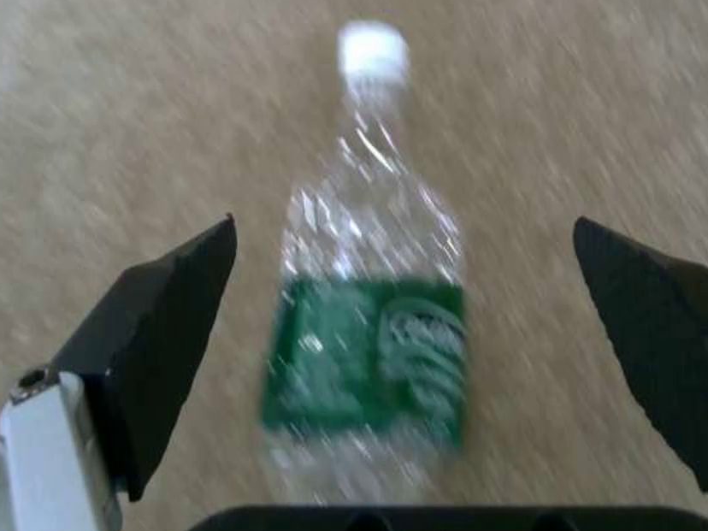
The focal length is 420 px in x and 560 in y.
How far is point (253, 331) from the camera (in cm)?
19.6
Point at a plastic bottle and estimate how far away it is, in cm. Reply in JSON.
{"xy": [364, 394], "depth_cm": 16.6}
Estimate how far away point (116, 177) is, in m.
0.238
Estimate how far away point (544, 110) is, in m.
0.226
